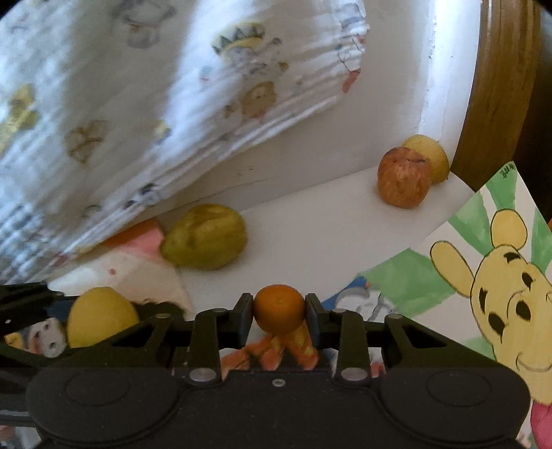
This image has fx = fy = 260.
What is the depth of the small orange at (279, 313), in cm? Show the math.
True span ≈ 2.8 cm
Endpoints: (279, 284), (279, 335)
Apparent span = 335 - 284 = 51 px
Distance from the camera = focal length × true span / apparent span = 260 × 2.8 / 51 = 14.3 cm
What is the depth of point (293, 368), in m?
0.154
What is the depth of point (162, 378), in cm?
5.0
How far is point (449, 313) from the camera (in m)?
0.170
